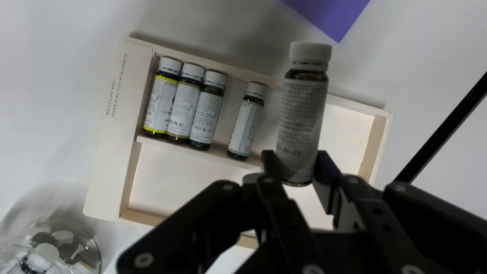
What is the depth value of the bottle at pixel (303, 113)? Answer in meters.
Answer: Looks like 0.155 m.
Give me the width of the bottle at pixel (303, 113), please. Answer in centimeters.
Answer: About 2.5 cm, judging by the image.
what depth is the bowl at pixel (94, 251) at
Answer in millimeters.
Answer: Depth: 308 mm.
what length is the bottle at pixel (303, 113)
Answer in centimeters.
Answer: around 8.0 cm
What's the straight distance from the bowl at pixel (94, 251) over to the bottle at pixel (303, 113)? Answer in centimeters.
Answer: Around 28.6 cm, point to point.
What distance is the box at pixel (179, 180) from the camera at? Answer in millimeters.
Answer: 305 mm or so.
